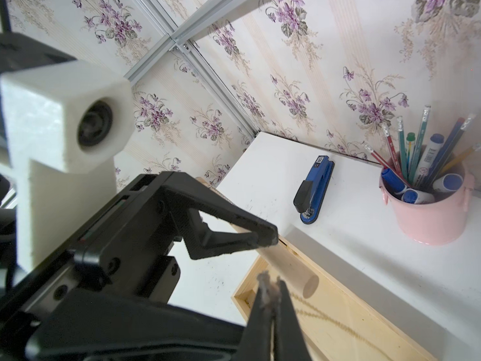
foreground pick, the blue stapler at (310, 192) vs the pink cup at (434, 222): pink cup
the blue stapler at (310, 192) major axis length (centimetres): 14.9
est. distance the pink cup at (434, 222) to the blue stapler at (310, 192) (centimetres): 21.9
